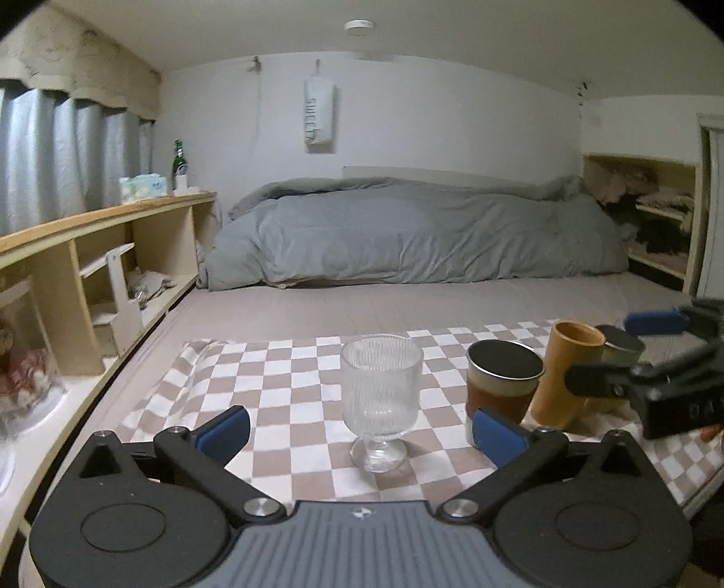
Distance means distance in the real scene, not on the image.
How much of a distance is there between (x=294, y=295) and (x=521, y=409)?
83.9cm

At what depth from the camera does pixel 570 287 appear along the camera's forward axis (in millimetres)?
1133

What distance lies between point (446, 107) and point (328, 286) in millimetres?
1057

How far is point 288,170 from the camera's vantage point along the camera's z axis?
1.334 metres

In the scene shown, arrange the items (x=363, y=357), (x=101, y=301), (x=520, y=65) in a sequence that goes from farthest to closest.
(x=520, y=65) → (x=101, y=301) → (x=363, y=357)

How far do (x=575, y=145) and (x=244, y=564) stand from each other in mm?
2199

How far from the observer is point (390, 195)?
1.308 m

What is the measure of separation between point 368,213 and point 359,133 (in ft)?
1.498

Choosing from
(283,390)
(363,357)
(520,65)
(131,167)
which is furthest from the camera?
(520,65)

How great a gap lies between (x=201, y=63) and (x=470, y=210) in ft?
4.615

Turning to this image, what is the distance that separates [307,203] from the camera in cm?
119.5

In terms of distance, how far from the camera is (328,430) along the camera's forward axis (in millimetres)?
376

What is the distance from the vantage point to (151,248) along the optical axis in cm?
103.9

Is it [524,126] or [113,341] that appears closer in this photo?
[113,341]

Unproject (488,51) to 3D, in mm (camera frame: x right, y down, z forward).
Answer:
(564, -1232, 1034)

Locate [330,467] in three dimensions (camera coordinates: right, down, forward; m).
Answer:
(-0.032, 0.141, 0.324)

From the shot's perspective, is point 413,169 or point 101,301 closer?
point 101,301

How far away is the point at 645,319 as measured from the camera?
0.184 meters

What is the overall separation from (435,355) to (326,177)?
1139mm

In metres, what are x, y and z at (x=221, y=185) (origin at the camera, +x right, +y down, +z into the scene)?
(-0.610, -0.635, 1.298)

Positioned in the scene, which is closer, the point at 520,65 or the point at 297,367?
the point at 297,367

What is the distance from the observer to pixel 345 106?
4.131 ft

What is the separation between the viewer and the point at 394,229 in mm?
1175
